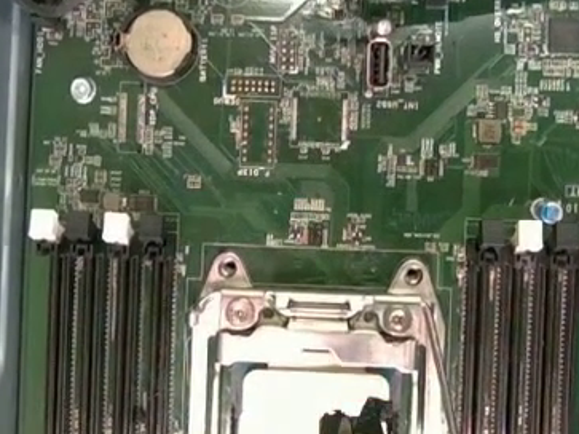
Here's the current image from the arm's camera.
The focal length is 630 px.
**Question:** how far away is the cpu seen at [276, 426] from the camera in this shot
Report lengths in cm. Tell me briefly.
**Answer:** Estimated at 18.9 cm.

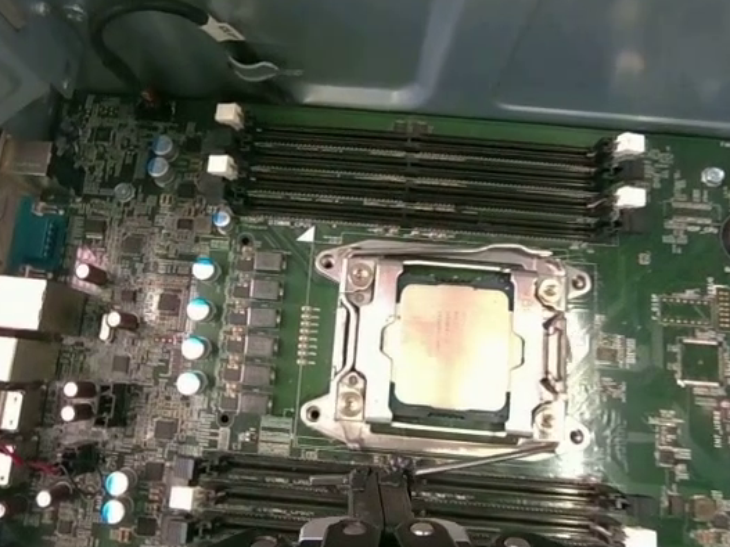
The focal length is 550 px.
**Question:** how far away is the cpu seen at [453, 348] from the camera in this shot
Report lengths in cm. Tell me briefly.
**Answer:** Estimated at 19.7 cm.

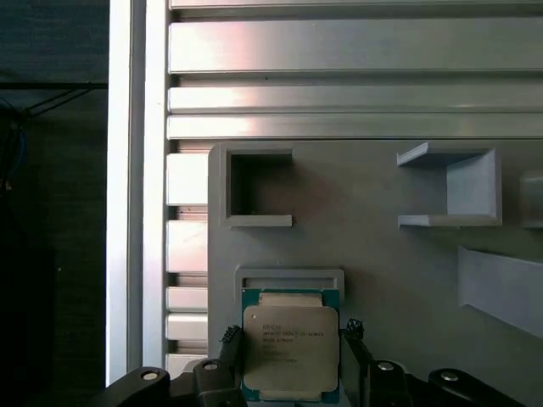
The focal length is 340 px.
**Question:** how far away is the grey fixture plate seen at [374, 253] from the camera in this shot
Report lengths in cm. Tell me briefly.
**Answer:** Estimated at 18.8 cm.

